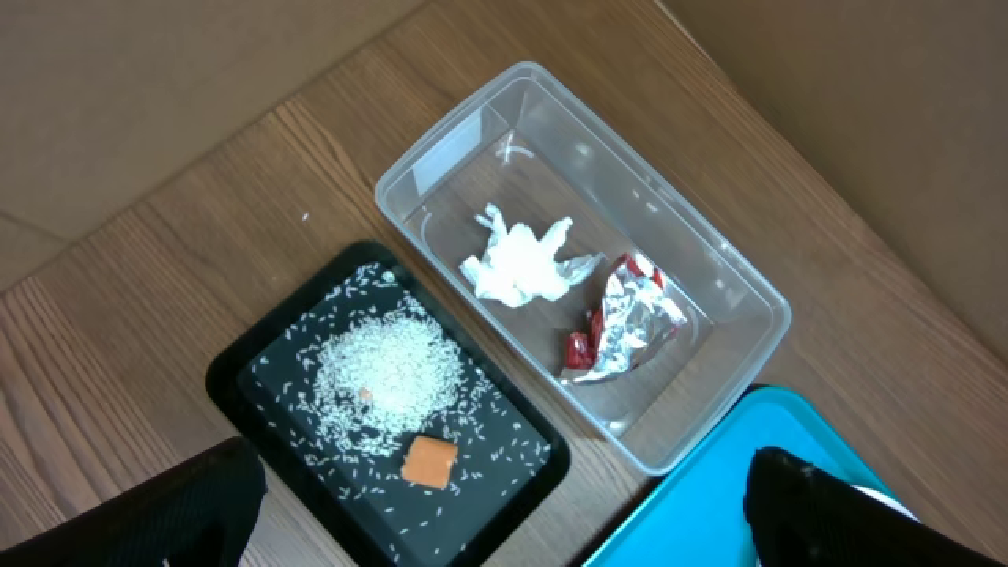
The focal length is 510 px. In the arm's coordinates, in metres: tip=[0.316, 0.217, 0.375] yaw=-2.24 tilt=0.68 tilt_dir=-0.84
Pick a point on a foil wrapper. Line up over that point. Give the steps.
Foil wrapper: pixel (638, 317)
Going straight down, the gripper lands at: (446, 407)
Error right in the image ≈ 0.162 m
Error up in the image ≈ 0.077 m
Image right, in the arm's axes = (cos(yaw), sin(yaw)) = (cos(-2.24), sin(-2.24)) = (-0.620, -0.784)
Image up, in the arm's axes = (-sin(yaw), cos(yaw)) = (0.784, -0.620)
Move = error right × image right + error up × image up = 0.162 × (-0.620, -0.784) + 0.077 × (0.784, -0.620) = (-0.040, -0.175) m
Goal = tip + move = (0.316, 0.217) + (-0.040, -0.175) = (0.276, 0.042) m
Distance to move = √((-0.040)² + (-0.175)²) = 0.180 m
Lined up before the move (within 0.02 m)? 0.180 ≥ 0.02, so no
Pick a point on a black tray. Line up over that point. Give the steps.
Black tray: pixel (457, 520)
Going straight down, the gripper lands at: (446, 407)
Error right in the image ≈ 0.013 m
Error up in the image ≈ -0.097 m
Image right, in the arm's axes = (cos(yaw), sin(yaw)) = (cos(-2.24), sin(-2.24)) = (-0.620, -0.784)
Image up, in the arm's axes = (-sin(yaw), cos(yaw)) = (0.784, -0.620)
Move = error right × image right + error up × image up = 0.013 × (-0.620, -0.784) + (-0.097) × (0.784, -0.620) = (-0.084, 0.050) m
Goal = tip + move = (0.316, 0.217) + (-0.084, 0.050) = (0.232, 0.267) m
Distance to move = √((-0.084)² + 0.050²) = 0.098 m
Lined up before the move (within 0.02 m)? 0.098 ≥ 0.02, so no
